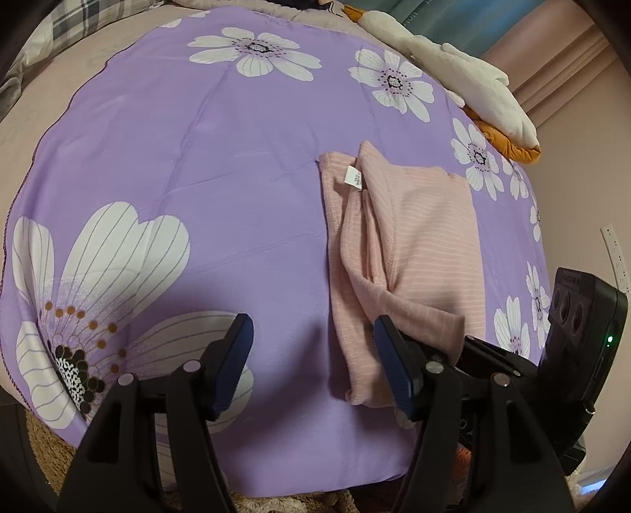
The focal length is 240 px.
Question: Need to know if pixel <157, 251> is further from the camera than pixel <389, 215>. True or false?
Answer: False.

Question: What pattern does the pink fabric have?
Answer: Thin, pale stripes

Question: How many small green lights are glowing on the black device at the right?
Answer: There is one small green light.

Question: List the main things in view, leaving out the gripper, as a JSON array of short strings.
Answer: ["purple floral cloth", "pink cloth", "checked cloth", "white folded fabric", "orange folded fabric", "curtains", "wall"]

